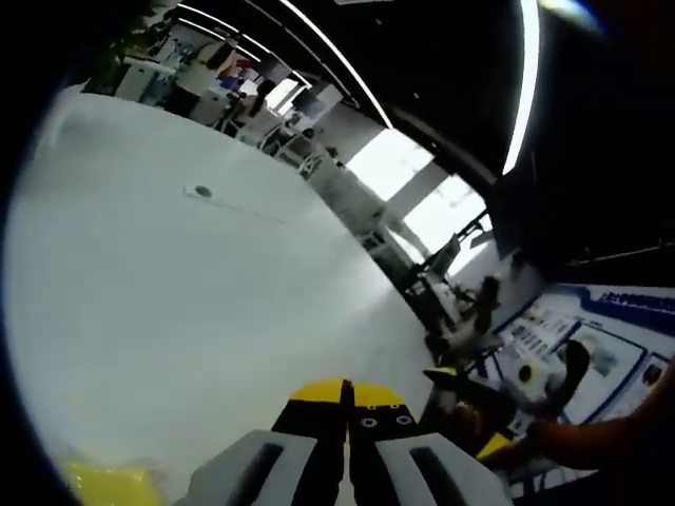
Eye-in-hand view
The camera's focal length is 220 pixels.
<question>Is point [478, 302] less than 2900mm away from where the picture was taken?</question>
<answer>Yep</answer>
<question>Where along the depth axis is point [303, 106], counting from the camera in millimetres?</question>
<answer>About 2740mm</answer>
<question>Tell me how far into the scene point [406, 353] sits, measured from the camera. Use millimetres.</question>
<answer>About 535mm</answer>
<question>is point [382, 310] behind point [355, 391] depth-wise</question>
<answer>Yep</answer>
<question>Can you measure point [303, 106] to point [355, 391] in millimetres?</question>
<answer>About 3865mm</answer>
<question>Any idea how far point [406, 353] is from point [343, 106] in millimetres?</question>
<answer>About 6798mm</answer>
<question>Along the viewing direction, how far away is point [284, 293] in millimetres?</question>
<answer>About 358mm</answer>
